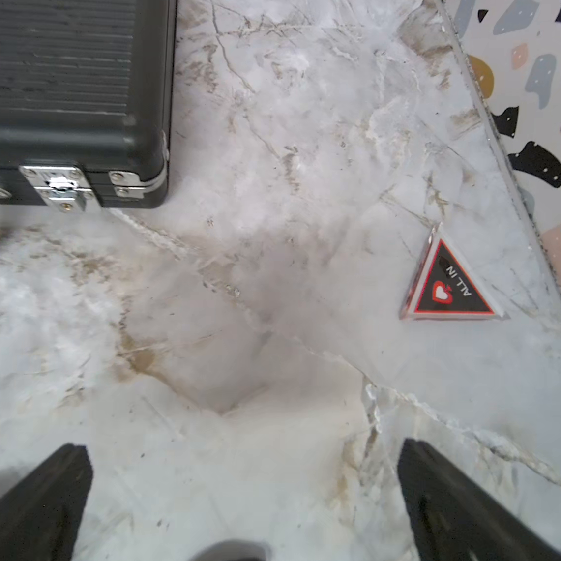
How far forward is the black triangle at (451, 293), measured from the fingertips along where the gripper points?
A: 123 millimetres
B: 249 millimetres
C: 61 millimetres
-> A: 123 millimetres
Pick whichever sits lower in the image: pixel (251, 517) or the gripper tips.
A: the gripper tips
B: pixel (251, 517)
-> B: pixel (251, 517)
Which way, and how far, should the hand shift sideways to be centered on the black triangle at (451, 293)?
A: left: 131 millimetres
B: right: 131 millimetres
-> B: right: 131 millimetres
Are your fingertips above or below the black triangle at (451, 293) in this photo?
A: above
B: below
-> B: below
